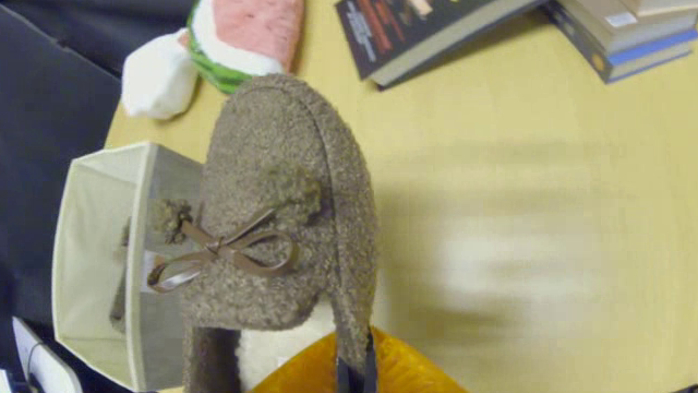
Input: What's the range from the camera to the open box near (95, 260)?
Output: 36.5 centimetres
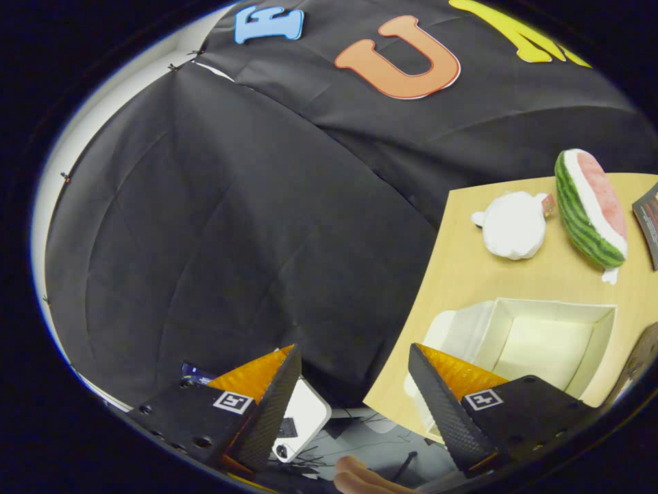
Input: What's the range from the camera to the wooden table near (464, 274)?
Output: 47.4 centimetres
